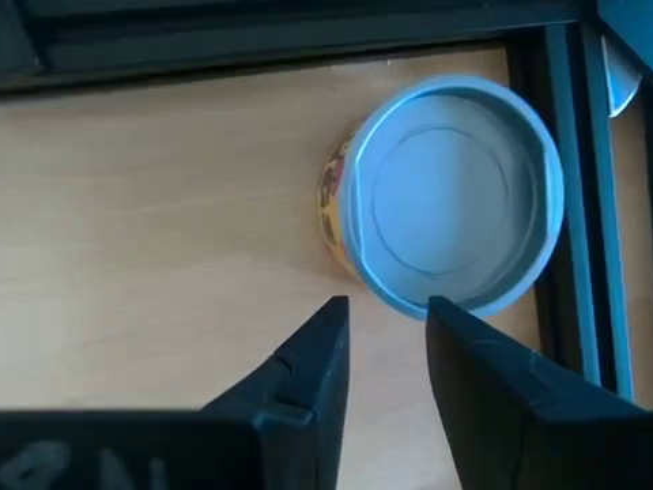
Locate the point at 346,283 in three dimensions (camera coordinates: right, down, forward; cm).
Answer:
(0.7, 1.3, 14.6)

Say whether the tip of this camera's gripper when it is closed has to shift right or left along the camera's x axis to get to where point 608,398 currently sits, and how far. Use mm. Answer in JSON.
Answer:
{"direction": "right", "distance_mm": 24}

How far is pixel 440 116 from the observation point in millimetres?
116

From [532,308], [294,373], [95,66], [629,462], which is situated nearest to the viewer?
[629,462]

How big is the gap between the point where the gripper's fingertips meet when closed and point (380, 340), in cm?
4.5

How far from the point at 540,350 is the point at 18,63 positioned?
182mm

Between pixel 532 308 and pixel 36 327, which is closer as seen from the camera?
pixel 36 327

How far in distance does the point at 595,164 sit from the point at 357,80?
0.265 ft

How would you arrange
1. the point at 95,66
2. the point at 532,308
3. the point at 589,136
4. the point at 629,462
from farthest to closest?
the point at 532,308, the point at 589,136, the point at 95,66, the point at 629,462

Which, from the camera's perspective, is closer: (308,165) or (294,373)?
(294,373)

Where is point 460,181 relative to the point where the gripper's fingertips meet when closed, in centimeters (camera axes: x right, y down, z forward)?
(2.2, -3.6, 1.1)

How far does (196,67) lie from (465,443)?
0.369 feet

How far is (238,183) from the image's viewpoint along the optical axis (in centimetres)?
13.7

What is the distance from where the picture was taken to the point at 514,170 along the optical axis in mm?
122

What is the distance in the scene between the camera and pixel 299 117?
138 mm

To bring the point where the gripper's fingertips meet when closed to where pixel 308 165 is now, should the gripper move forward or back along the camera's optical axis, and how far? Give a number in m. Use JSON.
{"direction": "forward", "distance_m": 0.031}

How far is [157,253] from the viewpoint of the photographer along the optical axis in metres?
0.13

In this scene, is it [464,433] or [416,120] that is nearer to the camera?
[464,433]

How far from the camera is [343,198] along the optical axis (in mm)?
111

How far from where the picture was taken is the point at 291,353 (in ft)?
0.24

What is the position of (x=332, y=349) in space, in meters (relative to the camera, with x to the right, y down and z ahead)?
(0.001, 0.018, 0.075)

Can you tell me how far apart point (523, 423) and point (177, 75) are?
0.406 feet

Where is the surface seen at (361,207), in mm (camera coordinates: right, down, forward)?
(9, -10, 113)

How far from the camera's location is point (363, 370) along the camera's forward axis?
0.494 feet

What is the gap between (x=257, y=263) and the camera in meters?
0.14

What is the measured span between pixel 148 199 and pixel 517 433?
0.11m

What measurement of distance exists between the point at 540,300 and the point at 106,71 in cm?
15.7
